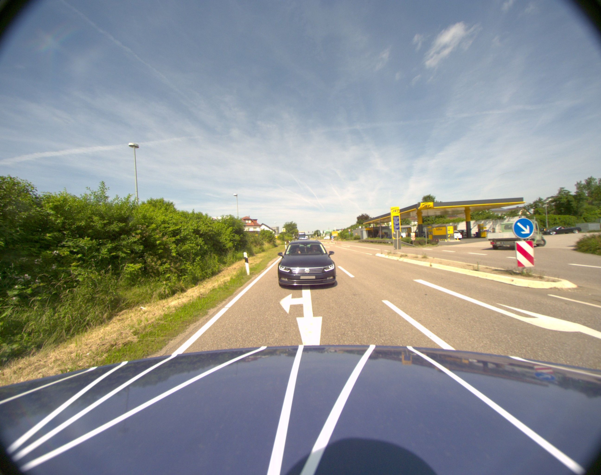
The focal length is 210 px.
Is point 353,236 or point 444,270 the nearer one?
point 444,270

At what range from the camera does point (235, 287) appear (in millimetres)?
7445

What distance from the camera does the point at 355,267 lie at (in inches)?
447

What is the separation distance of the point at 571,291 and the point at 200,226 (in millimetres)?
15081

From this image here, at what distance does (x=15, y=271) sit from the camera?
455cm

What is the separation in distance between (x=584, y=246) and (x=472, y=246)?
31.2 feet

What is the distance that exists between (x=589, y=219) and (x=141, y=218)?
255 feet

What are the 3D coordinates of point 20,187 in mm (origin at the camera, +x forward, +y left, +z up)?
(5905, 7865, 1453)

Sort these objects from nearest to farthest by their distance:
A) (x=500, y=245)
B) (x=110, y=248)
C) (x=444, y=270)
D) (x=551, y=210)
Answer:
(x=110, y=248)
(x=444, y=270)
(x=500, y=245)
(x=551, y=210)

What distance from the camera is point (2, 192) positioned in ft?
15.9

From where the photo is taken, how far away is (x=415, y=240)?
2565cm

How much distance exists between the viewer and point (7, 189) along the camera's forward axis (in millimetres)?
5574

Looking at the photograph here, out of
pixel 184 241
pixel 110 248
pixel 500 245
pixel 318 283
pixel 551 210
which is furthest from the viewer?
pixel 551 210

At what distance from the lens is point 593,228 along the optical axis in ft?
137

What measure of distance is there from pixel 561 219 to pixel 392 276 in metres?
60.4

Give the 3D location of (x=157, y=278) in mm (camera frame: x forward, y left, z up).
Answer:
(8225, 5624, -1490)

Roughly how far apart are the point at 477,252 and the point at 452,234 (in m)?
16.3

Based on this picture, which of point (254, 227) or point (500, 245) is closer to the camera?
point (500, 245)

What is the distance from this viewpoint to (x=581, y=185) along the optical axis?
49263mm

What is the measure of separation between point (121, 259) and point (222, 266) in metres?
6.93

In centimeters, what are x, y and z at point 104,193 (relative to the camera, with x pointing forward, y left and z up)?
(716, 670, 158)

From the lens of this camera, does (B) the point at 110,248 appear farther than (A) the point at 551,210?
No

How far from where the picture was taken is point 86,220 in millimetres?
6655
